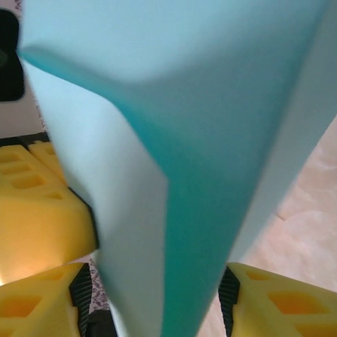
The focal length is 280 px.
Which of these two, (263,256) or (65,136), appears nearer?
(65,136)

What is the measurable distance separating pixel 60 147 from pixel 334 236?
0.161 meters

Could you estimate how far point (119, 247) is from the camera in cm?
8.0

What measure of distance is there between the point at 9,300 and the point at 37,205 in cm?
2.6

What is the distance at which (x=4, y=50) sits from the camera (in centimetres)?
12.6

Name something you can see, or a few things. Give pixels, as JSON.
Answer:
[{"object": "splayed paper", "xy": [210, 106]}]

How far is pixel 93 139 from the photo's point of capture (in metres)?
0.076

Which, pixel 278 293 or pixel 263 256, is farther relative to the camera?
pixel 263 256

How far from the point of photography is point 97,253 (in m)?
0.088

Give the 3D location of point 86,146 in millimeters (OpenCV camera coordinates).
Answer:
(-24, -6, 78)

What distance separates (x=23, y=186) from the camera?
0.090 metres

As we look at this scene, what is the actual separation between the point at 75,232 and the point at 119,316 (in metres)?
0.037

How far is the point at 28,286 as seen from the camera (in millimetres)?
71

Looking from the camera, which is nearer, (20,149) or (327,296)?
(327,296)

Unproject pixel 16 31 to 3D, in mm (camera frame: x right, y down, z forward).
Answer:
(-72, -65, 127)

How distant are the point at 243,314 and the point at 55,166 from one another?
0.260ft

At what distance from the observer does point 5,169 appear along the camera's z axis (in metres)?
0.097

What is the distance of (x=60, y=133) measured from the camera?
0.274 feet
